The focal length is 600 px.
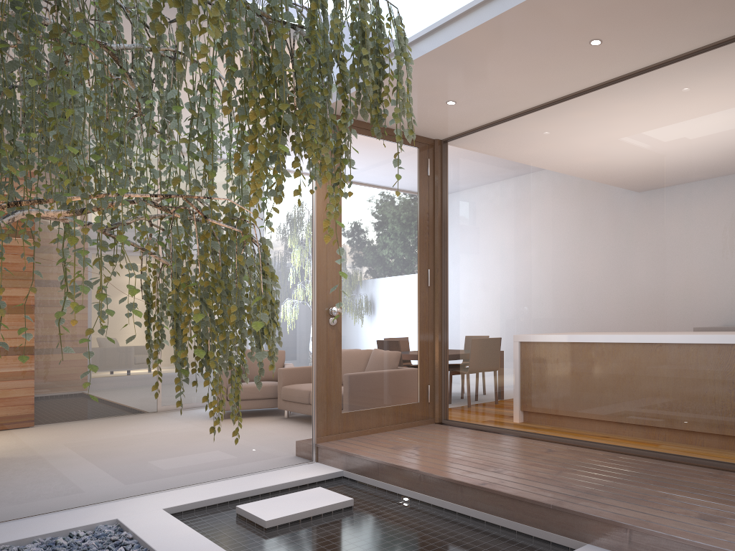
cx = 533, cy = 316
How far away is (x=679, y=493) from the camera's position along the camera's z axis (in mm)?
2977

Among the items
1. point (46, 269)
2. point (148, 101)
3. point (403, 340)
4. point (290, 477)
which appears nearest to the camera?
point (148, 101)

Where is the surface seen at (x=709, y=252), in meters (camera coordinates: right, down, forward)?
(1.00, -0.38, 3.53)

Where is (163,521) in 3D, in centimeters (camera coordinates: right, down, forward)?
(-193, 107, 314)

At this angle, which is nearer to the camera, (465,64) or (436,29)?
(436,29)

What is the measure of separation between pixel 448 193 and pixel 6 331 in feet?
10.1

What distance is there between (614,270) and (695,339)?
0.75 metres

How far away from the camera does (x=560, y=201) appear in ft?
14.2

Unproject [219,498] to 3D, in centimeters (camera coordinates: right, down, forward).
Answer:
(-187, 108, 359)

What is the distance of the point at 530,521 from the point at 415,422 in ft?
7.67

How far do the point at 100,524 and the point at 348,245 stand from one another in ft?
7.72

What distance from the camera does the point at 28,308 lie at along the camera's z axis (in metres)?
3.26

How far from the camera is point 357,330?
15.4ft

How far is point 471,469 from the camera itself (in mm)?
3549

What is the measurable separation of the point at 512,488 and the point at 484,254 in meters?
2.27

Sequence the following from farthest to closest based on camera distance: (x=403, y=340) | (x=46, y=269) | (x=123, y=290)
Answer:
(x=403, y=340) > (x=123, y=290) > (x=46, y=269)

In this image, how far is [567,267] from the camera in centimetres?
428

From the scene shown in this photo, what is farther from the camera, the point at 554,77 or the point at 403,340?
the point at 403,340

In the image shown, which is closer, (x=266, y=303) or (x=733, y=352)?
(x=266, y=303)

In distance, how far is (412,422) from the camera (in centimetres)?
504

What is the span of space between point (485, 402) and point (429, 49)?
2.63 meters

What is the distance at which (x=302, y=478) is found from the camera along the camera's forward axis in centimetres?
396

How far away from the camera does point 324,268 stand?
4.49 m
